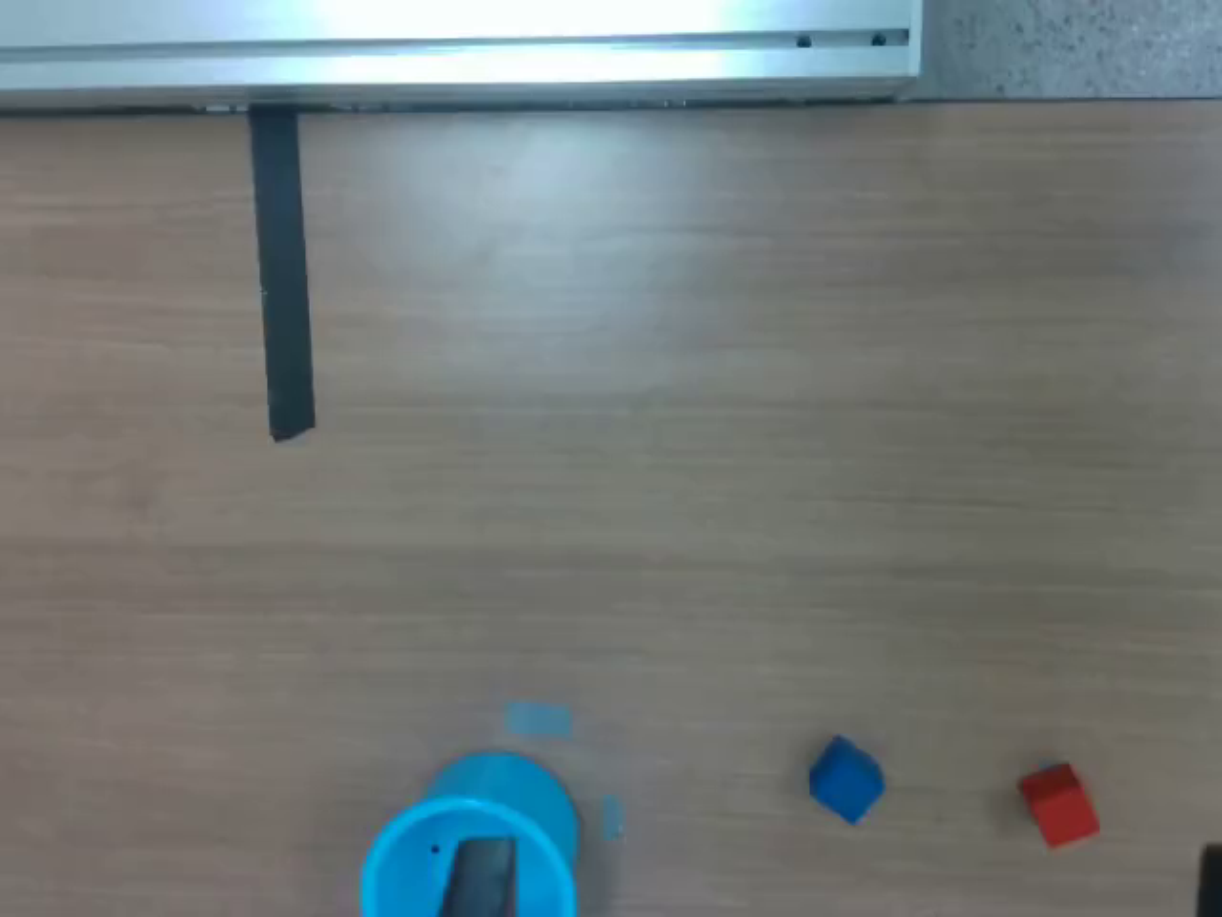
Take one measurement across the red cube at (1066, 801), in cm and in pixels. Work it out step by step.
Real size ~ 2.5 cm
Endpoints: (1036, 817), (1086, 792)
Size in pixels = sqrt((1086 - 1036)**2 + (817 - 792)**2) = 56 px
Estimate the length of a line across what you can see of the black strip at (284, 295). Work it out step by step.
Real size ~ 15.6 cm
Endpoints: (272, 110), (294, 436)
Size in pixels = sqrt((294 - 272)**2 + (436 - 110)**2) = 327 px
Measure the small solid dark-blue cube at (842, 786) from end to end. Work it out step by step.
Real size ~ 3.2 cm
Endpoints: (828, 806), (866, 754)
Size in pixels = sqrt((866 - 828)**2 + (806 - 754)**2) = 64 px
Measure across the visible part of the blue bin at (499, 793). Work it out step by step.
Real size ~ 9.4 cm
Endpoints: (380, 834), (577, 834)
Size in pixels = 577 - 380 = 197 px
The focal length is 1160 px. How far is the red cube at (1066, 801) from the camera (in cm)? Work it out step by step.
Distance = focal length * real size / size in pixels = 1160 * 2.5 / 56 = 51.8 cm
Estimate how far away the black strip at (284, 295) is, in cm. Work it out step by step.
Distance = focal length * real size / size in pixels = 1160 * 15.6 / 327 = 55.3 cm
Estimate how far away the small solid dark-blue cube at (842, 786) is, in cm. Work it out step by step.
Distance = focal length * real size / size in pixels = 1160 * 3.2 / 64 = 58.0 cm
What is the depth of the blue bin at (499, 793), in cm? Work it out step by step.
Distance = focal length * real size / size in pixels = 1160 * 9.4 / 197 = 55.4 cm
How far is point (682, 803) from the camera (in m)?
0.595
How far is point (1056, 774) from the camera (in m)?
0.564
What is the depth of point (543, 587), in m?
0.583
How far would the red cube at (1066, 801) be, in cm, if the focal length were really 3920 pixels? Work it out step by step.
Distance = focal length * real size / size in pixels = 3920 * 2.5 / 56 = 175.0 cm
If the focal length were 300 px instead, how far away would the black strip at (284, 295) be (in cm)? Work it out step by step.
Distance = focal length * real size / size in pixels = 300 * 15.6 / 327 = 14.3 cm
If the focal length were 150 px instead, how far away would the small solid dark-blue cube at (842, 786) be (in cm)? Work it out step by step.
Distance = focal length * real size / size in pixels = 150 * 3.2 / 64 = 7.5 cm
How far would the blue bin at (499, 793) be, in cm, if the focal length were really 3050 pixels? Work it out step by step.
Distance = focal length * real size / size in pixels = 3050 * 9.4 / 197 = 145.5 cm
